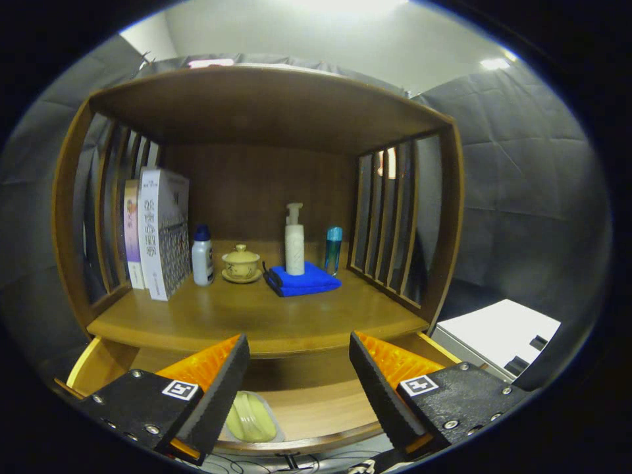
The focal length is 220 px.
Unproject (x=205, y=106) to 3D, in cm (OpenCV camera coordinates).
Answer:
(-17.0, -24.9, 25.4)

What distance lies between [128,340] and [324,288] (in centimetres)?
37.1

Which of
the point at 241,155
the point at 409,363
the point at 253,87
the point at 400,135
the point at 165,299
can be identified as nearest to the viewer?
the point at 409,363

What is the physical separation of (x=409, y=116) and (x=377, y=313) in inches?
15.34

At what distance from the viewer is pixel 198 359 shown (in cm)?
9.3

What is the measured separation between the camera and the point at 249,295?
37.6 cm

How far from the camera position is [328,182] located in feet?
1.863

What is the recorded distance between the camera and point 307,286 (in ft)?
1.358

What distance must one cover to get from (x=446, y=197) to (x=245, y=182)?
1.447 feet

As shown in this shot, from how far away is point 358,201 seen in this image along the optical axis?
572mm

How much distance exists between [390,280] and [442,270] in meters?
0.153

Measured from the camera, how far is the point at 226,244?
50.9 cm

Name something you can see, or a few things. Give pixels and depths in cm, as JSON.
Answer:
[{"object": "folded blue cloth", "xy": [302, 280], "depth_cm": 43.0}, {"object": "roof shelf", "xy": [270, 105], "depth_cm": 28.2}, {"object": "white pump bottle", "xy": [293, 243], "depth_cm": 47.9}, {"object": "countertop", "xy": [263, 322], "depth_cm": 29.1}, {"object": "slim teal bottle", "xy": [333, 248], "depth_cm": 50.0}, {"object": "saucer", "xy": [251, 279], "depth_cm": 42.7}]

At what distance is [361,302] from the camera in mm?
387

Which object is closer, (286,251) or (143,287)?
(143,287)

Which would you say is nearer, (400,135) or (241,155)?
(400,135)

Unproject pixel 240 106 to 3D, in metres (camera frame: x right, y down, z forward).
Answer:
(-0.116, -0.249, 0.278)

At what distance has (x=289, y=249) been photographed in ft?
1.583
